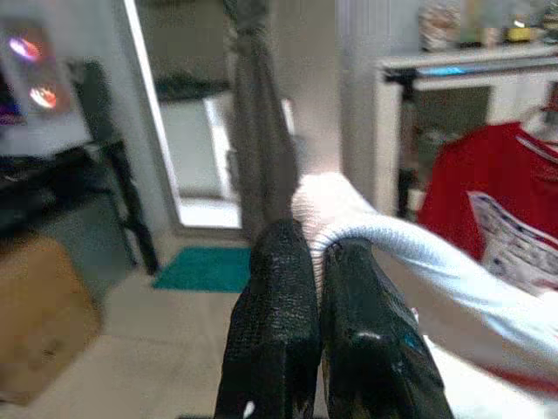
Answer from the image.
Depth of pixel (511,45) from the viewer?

109.8 cm

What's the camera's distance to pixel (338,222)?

8.3 cm

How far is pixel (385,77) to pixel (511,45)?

78.9 cm

